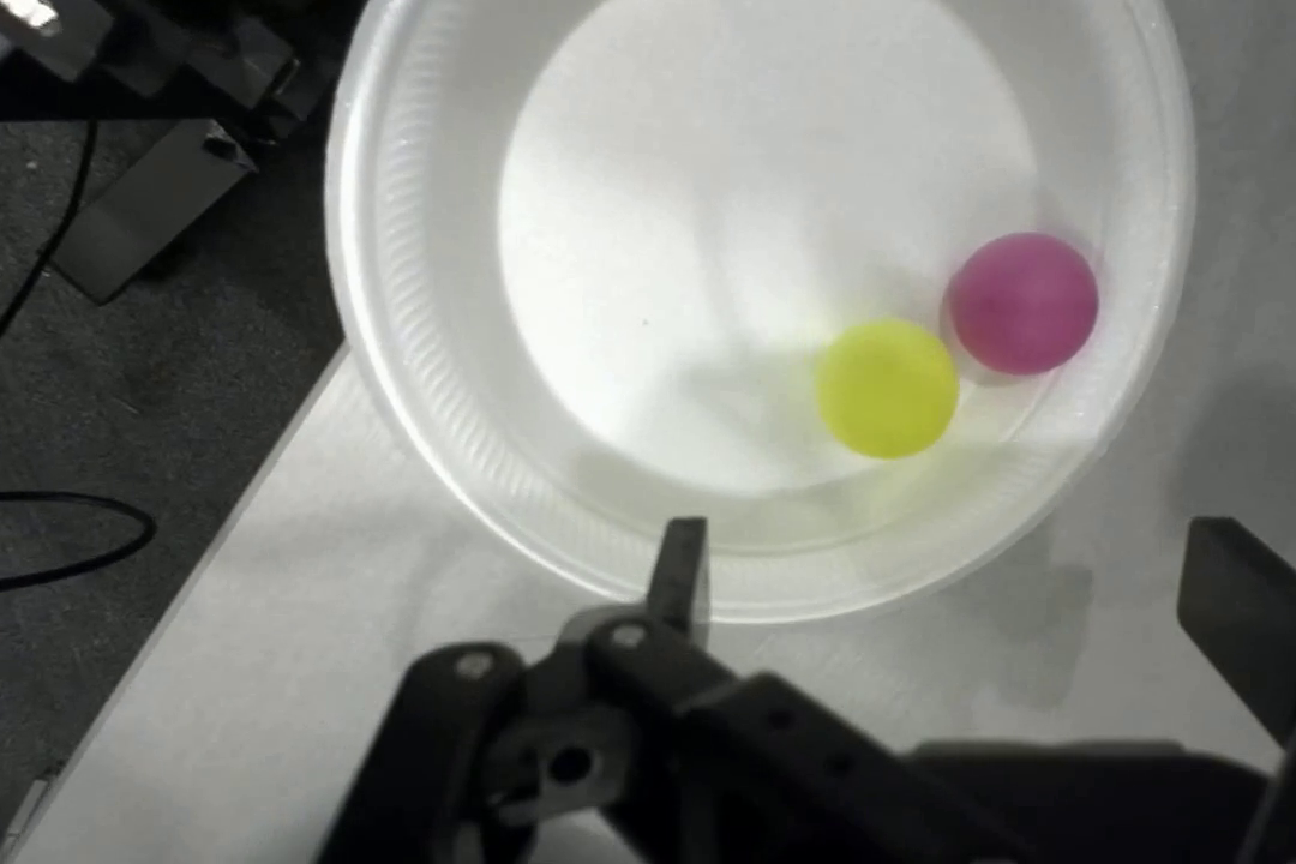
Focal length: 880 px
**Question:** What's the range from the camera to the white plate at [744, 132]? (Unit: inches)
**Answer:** The depth is 9.4 in.

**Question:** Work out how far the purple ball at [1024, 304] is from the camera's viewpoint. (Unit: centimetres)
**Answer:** Estimated at 23.9 cm.

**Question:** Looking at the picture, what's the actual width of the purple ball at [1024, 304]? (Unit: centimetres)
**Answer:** Best guess: 4.1 cm.

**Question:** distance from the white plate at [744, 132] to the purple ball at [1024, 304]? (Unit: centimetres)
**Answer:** Roughly 8.9 cm in a straight line.

